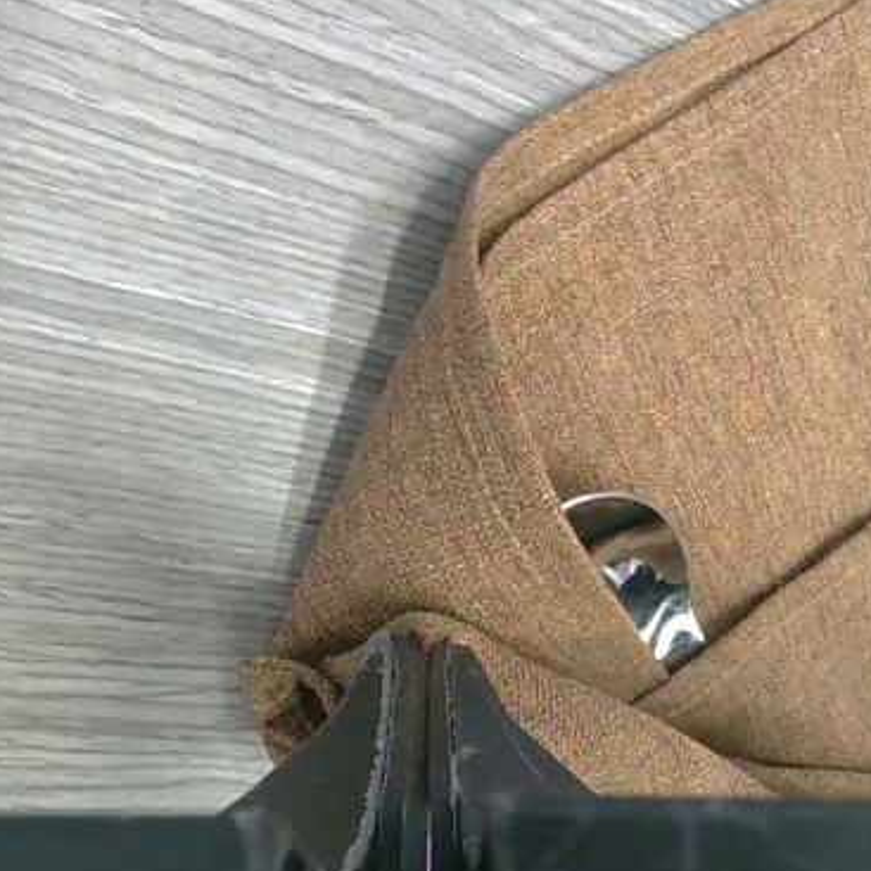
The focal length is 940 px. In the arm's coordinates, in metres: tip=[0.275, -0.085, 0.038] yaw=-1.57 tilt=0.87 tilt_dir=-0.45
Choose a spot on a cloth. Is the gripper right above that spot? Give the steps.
Cloth: pixel (836, 285)
Spot straight below the gripper: (371, 640)
Offset right in the image ~ 0.119 m
Offset up in the image ~ 0.072 m
Image right, in the arm's axes = (cos(yaw), sin(yaw)) = (cos(-1.57), sin(-1.57)) = (0.001, -1.000)
Image up, in the arm's axes = (-sin(yaw), cos(yaw)) = (1.000, 0.001)
Move = offset right * image right + offset up * image up = 0.119 * (0.001, -1.000) + 0.072 * (1.000, 0.001) = (0.072, -0.119) m
Goal = tip + move = (0.275, -0.085) + (0.072, -0.119) = (0.347, -0.204) m
Length of the move = sqrt(0.072**2 + (-0.119)**2) = 0.139 m
Lined up (within 0.02 m)? 0.139 >= 0.02, so no
